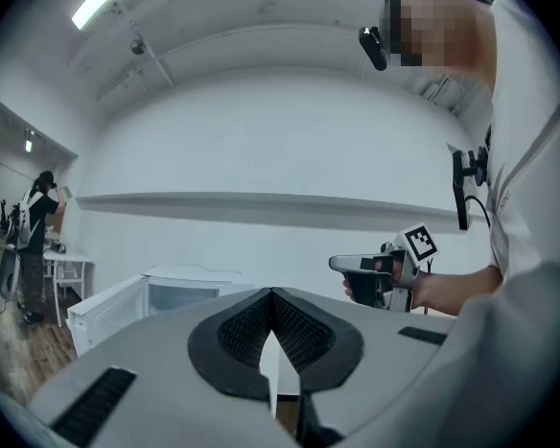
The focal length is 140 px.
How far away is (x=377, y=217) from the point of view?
36.89 inches

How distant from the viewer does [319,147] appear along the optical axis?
87.1cm

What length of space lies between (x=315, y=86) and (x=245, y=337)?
1.694m

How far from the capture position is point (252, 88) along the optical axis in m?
1.048

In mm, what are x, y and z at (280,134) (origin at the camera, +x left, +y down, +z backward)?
(-9, -617, -901)

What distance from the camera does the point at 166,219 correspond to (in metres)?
0.986

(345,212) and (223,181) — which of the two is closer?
(223,181)

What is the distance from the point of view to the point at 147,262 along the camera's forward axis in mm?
914

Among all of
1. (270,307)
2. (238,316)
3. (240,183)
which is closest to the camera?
(238,316)

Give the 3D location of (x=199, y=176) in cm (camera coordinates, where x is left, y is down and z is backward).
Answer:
(53.7, -32.2, -86.1)

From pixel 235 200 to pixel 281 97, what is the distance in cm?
98.3

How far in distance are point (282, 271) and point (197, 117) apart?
1.469m

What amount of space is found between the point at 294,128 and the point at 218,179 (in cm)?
64.9

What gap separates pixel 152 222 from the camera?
3.234ft

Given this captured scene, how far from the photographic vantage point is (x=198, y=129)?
95.7 cm

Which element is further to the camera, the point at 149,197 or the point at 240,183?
the point at 149,197

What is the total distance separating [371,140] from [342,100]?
1.622ft

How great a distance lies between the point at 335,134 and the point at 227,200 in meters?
0.900

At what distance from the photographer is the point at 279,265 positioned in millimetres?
891

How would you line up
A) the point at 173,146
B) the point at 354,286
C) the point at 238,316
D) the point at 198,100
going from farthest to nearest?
the point at 198,100 > the point at 173,146 > the point at 354,286 > the point at 238,316

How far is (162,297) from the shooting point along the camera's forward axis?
0.582 m

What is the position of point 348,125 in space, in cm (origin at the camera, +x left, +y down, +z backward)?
(-53.0, -74.1, -91.3)

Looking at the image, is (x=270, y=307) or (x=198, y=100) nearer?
(x=270, y=307)
